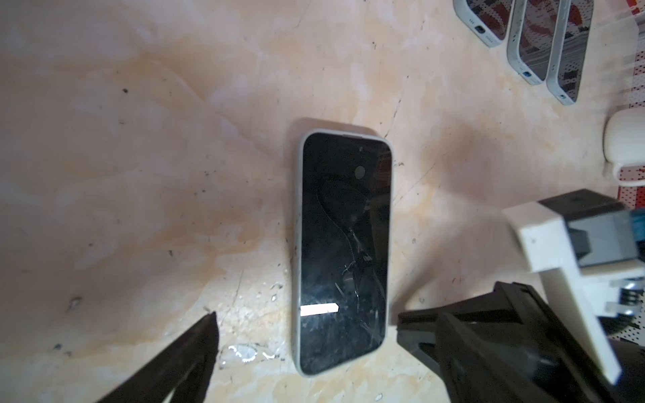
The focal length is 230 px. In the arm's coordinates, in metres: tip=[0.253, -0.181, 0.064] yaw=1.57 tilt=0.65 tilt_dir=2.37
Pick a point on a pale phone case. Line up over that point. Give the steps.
Pale phone case: pixel (296, 244)
Where the gripper would land: (282, 281)
Error right in the picture ~ 0.006 m
Error up in the picture ~ 0.024 m
Picture right, in the arm's axes = (cos(yaw), sin(yaw)) = (cos(1.57), sin(1.57)) = (0.001, 1.000)
Picture up, in the arm's axes = (-sin(yaw), cos(yaw)) = (-1.000, 0.001)
Move = error right * picture right + error up * picture up = 0.006 * (0.001, 1.000) + 0.024 * (-1.000, 0.001) = (-0.024, 0.006) m
Goal = tip + move = (0.253, -0.181) + (-0.024, 0.006) = (0.229, -0.175) m
Length of the move = sqrt((-0.024)**2 + 0.006**2) = 0.025 m
Lined up already (within 0.02 m)? 0.025 >= 0.02, so no
